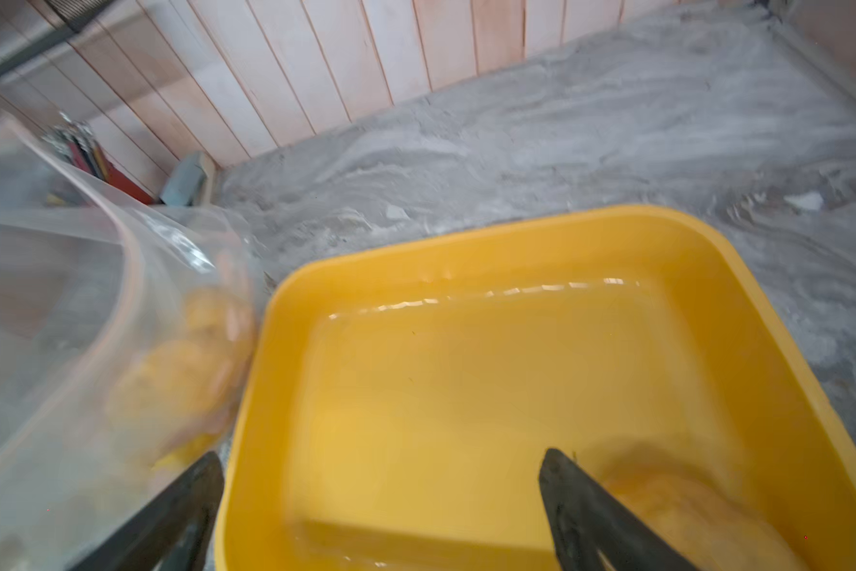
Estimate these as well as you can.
Query: Can you tell me the distance from the gripper's fingers to the yellow tray at [593, 334], in cm? Number only.
Result: 24.8
